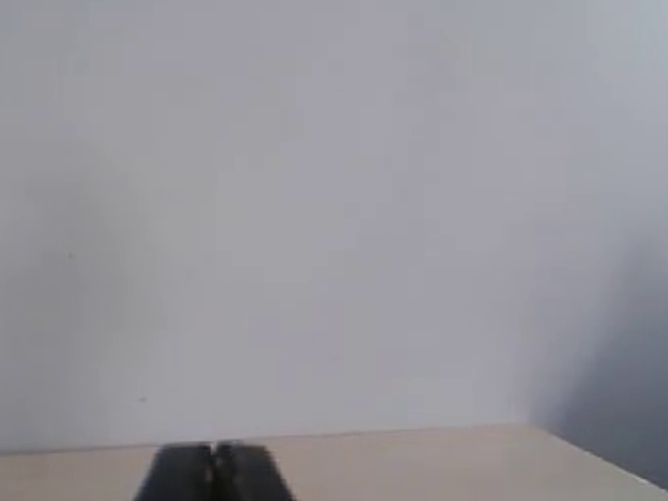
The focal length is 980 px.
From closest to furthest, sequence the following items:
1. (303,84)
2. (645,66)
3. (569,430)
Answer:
1. (303,84)
2. (645,66)
3. (569,430)

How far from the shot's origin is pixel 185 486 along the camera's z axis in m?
0.101

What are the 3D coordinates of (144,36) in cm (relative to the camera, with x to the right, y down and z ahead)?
(-14.2, -16.1, 72.4)

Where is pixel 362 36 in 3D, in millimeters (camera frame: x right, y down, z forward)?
(24, -185, 857)

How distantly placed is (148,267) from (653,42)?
63.3 centimetres

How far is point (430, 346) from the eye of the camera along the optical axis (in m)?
1.041

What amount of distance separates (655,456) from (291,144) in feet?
2.651

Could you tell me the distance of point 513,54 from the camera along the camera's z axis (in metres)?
0.980

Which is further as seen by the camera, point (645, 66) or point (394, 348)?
point (645, 66)

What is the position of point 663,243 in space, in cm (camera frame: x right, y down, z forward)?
(39.5, -0.8, 125.6)

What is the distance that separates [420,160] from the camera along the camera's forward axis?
950 mm

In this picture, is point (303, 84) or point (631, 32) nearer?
point (303, 84)

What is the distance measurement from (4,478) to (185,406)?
0.615 feet

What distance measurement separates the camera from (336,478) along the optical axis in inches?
33.95

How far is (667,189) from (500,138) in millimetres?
313

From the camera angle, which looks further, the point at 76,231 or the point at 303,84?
the point at 303,84

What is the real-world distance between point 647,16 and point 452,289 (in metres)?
0.355

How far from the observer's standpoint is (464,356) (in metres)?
1.081

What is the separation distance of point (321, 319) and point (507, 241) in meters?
0.251

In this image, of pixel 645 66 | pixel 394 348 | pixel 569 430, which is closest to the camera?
pixel 394 348

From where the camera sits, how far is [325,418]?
968 millimetres

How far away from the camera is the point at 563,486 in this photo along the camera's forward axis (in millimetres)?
982

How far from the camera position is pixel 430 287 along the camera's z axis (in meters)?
1.013
